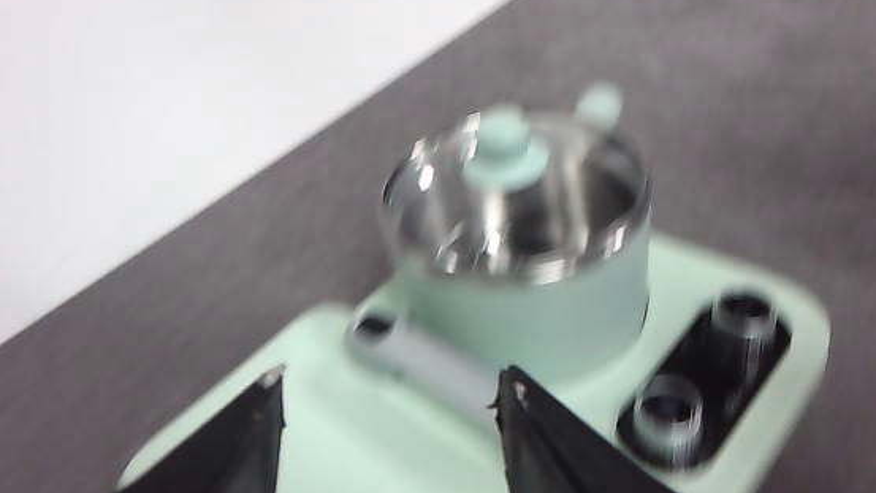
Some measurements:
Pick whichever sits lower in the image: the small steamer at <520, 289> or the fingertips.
the fingertips
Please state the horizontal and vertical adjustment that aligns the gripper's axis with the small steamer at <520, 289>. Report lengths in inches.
right by 2.6 in; down by 3.7 in
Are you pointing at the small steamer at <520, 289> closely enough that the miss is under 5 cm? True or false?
false
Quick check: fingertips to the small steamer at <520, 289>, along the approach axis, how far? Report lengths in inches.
9.1 in
